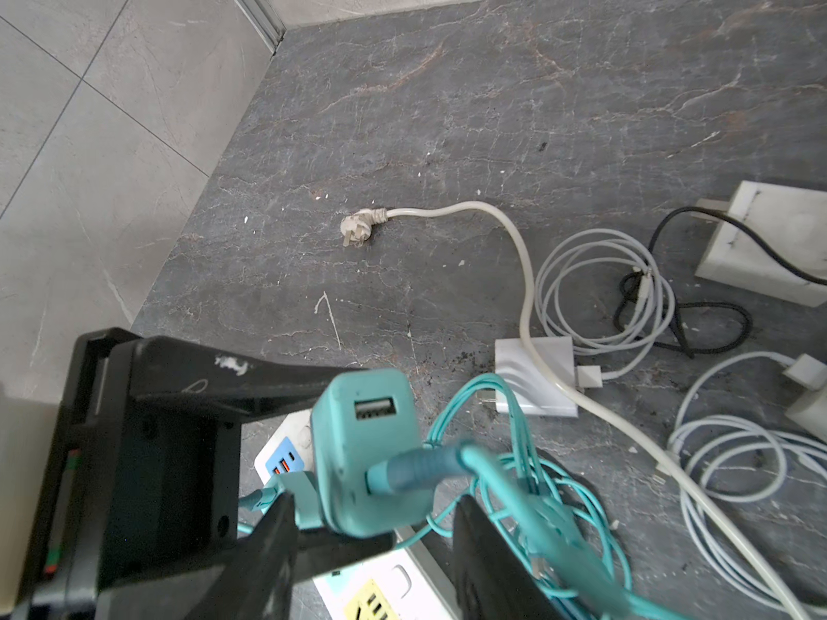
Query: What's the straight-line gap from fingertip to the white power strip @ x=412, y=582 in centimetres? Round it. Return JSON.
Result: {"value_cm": 19}
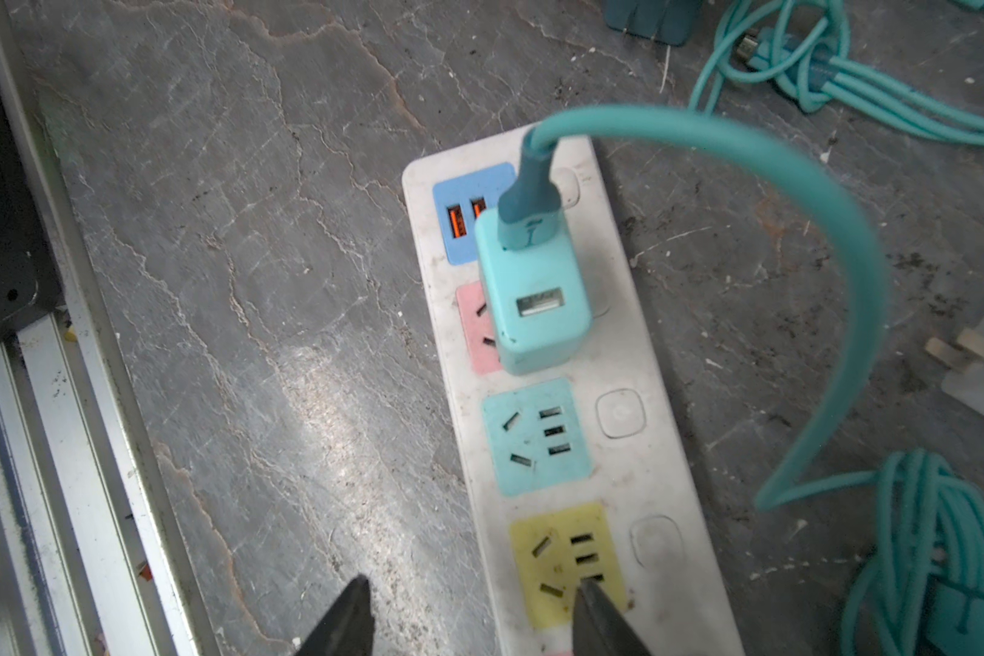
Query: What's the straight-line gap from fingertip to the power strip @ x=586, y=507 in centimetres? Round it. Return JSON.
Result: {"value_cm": 6}
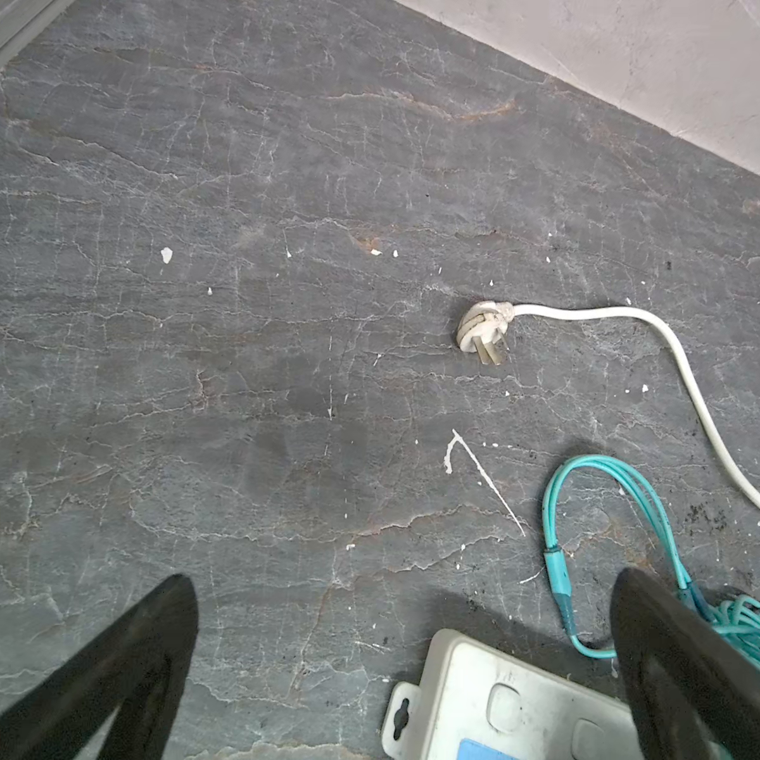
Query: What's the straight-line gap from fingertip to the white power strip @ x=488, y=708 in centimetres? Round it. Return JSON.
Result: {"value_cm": 13}
